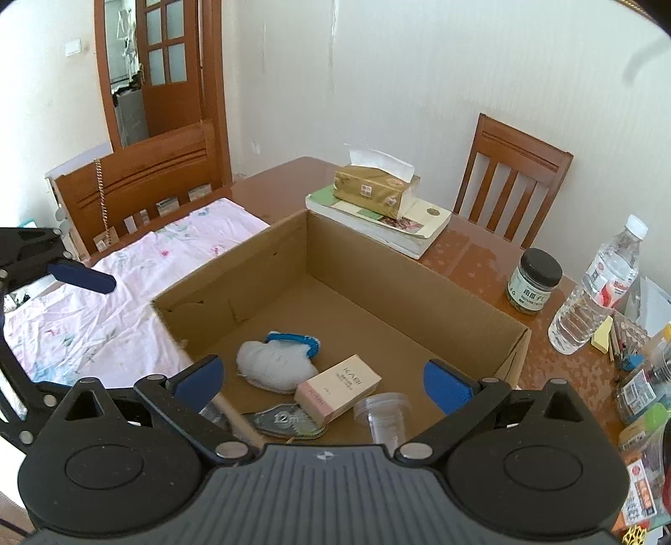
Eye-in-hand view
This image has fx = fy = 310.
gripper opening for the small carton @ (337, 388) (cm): 4.4
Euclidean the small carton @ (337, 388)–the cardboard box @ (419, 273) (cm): 13.9
